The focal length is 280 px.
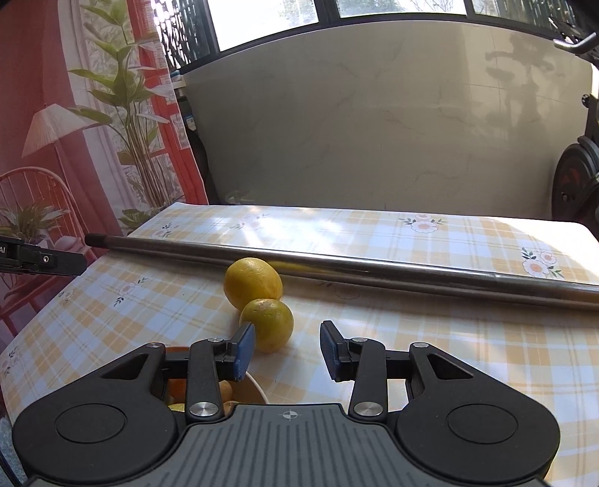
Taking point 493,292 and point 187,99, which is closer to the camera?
point 493,292

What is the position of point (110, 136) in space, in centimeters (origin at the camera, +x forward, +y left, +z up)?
(73.3, 58.8, 42.0)

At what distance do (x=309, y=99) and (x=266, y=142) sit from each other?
0.37 meters

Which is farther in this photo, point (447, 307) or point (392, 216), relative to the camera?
point (392, 216)

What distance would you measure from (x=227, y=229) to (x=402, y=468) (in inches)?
18.38

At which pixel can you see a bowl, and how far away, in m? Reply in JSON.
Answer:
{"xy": [252, 390], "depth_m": 0.186}

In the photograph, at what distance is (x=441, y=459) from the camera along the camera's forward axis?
0.04 meters

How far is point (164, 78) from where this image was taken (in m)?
0.82

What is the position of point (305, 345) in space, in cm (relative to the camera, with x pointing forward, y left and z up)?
(24.4, -1.7, -7.5)

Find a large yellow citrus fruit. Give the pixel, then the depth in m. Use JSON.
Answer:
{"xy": [253, 284], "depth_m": 0.260}

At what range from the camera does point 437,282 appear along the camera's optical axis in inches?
9.43

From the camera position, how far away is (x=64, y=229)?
67.7cm

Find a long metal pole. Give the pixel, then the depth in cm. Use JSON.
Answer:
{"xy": [356, 264], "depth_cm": 27.9}

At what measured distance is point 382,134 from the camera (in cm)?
118.5

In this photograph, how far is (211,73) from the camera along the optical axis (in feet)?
4.41

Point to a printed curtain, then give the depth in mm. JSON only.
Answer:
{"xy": [75, 131], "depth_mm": 623}

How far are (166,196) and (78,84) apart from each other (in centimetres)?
55.8

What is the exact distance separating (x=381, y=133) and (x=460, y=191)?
48.0 cm

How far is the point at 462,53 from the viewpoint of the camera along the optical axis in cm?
76.7

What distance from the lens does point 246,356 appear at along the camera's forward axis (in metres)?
0.11

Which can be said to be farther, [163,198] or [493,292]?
[163,198]
